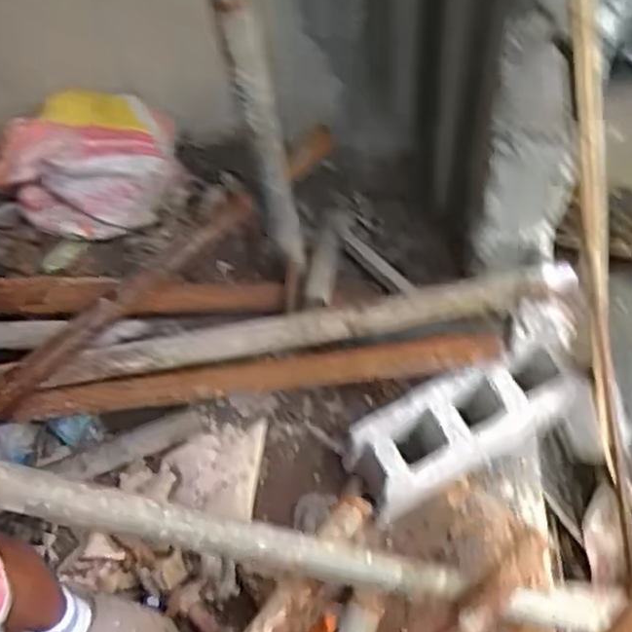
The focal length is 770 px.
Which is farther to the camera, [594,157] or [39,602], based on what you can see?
[39,602]

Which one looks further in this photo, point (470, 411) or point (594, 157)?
point (470, 411)

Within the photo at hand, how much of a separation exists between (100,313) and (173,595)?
469 mm

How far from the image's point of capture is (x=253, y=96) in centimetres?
96.0

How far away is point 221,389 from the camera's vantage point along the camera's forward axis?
1252 millimetres

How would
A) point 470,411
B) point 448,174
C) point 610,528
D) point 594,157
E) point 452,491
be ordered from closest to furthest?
point 594,157
point 470,411
point 452,491
point 448,174
point 610,528

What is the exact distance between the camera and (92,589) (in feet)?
4.21

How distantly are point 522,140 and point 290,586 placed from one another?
0.68 metres

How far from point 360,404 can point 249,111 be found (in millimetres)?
590

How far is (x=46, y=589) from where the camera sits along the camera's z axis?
1.09 m

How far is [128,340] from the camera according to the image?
4.128 ft

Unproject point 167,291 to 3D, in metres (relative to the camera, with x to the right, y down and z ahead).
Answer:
(-0.251, -0.042, 1.325)

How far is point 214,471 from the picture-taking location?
52.28 inches

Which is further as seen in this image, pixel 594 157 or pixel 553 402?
pixel 553 402

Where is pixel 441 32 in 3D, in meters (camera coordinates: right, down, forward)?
(0.224, -0.507, 1.346)

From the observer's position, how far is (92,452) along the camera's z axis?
131.0 centimetres

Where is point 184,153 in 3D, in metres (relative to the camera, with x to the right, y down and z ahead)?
(-0.267, -0.333, 1.575)

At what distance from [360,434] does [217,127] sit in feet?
2.29

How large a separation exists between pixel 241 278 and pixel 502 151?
1.820ft

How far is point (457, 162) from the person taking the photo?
4.769ft

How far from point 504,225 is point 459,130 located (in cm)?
33.1

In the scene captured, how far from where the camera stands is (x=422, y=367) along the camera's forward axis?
118.5 cm

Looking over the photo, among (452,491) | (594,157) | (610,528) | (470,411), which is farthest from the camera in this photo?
(610,528)
